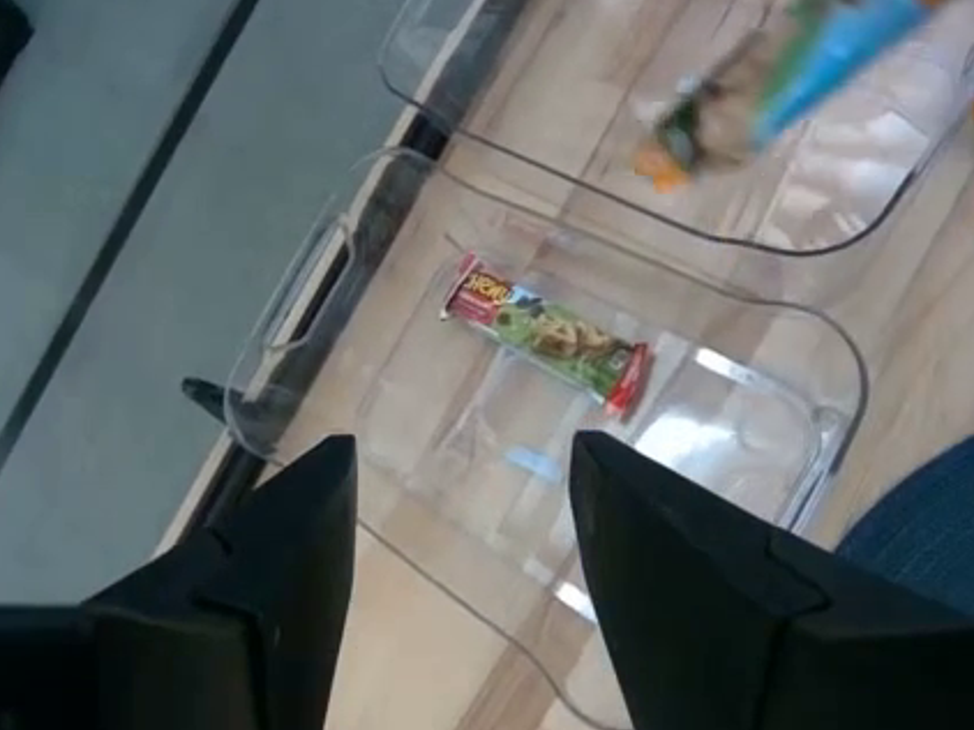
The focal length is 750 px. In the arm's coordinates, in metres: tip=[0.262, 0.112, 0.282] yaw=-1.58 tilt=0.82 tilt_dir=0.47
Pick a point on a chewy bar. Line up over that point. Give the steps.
Chewy bar: at (562, 343)
Where the gripper would land: (694, 574)
Gap right in the picture ≈ -0.049 m
Gap up in the picture ≈ 0.118 m
Picture right, in the arm's axes = (cos(yaw), sin(yaw)) = (cos(-1.58), sin(-1.58)) = (-0.009, -1.000)
Picture up, in the arm's axes = (-sin(yaw), cos(yaw)) = (1.000, -0.009)
Move = gap right * picture right + gap up * picture up = -0.049 * (-0.009, -1.000) + 0.118 * (1.000, -0.009) = (0.118, 0.048) m
Target = tip + move = (0.262, 0.112) + (0.118, 0.048) = (0.380, 0.160) m
Length of the move = sqrt(0.118^2 + 0.048^2) = 0.127 m
Lined up before the move (within 0.02 m)? 0.127 >= 0.02, so no
